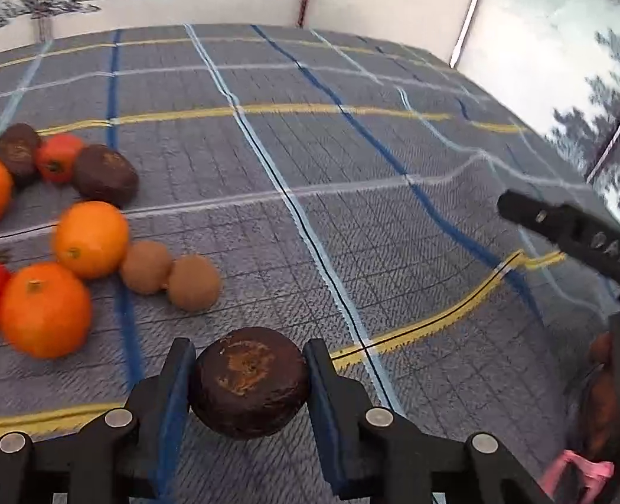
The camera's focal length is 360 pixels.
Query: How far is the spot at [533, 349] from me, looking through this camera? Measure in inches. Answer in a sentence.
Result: In camera coordinates, the spot at [533, 349] has a depth of 7.6 inches.
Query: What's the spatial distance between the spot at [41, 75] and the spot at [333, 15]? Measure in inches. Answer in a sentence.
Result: In the real scene, the spot at [41, 75] and the spot at [333, 15] are separated by 22.7 inches, point to point.
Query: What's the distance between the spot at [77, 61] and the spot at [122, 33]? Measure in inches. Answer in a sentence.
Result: The actual distance between the spot at [77, 61] and the spot at [122, 33] is close to 4.8 inches.
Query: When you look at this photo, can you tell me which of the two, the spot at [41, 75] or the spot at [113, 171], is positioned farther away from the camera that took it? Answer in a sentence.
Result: For the spot at [41, 75] versus the spot at [113, 171], the deeper object is the spot at [41, 75].
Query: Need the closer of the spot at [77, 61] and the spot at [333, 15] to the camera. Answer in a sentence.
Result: In this photo, of the spot at [77, 61] and the spot at [333, 15], the one closer to the camera is the spot at [77, 61].
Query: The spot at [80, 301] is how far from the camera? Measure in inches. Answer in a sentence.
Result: From the viewpoint of this photo, the spot at [80, 301] is 4.7 inches away.
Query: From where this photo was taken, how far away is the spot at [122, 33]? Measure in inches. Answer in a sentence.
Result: In camera coordinates, the spot at [122, 33] has a depth of 15.5 inches.
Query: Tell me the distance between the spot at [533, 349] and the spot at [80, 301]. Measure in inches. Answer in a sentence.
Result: distance from the spot at [533, 349] to the spot at [80, 301] is roughly 9.7 inches
